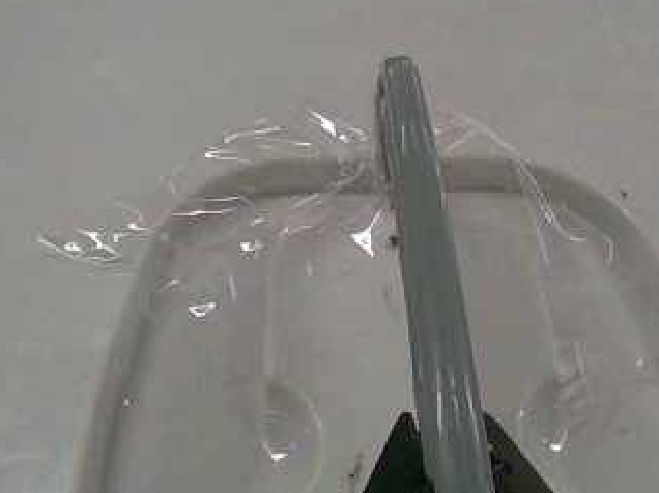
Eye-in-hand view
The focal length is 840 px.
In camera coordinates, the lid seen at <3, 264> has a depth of 14.9 cm.
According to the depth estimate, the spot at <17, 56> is 18.9 cm from the camera.
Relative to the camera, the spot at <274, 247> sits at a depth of 15.4 cm.
